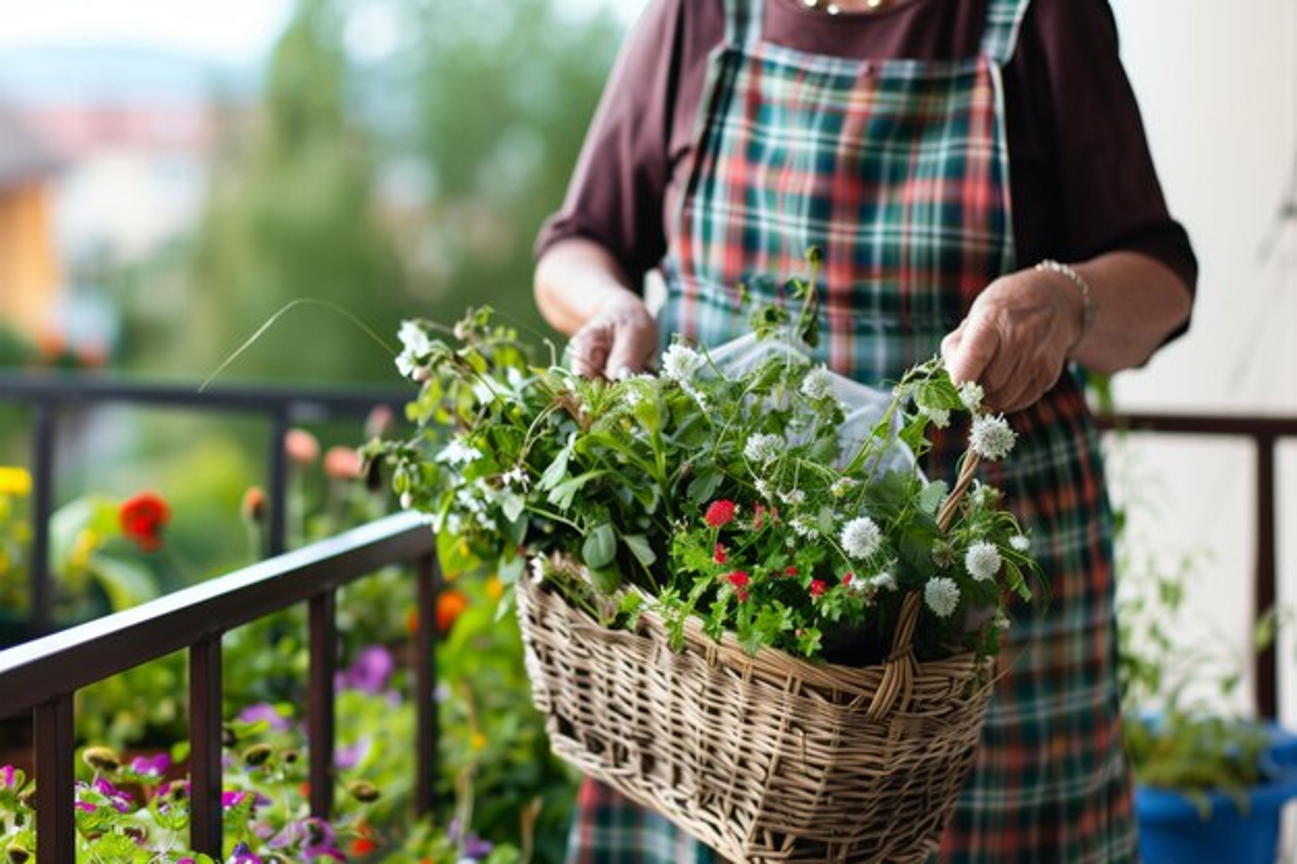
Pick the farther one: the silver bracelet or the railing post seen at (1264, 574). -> the railing post
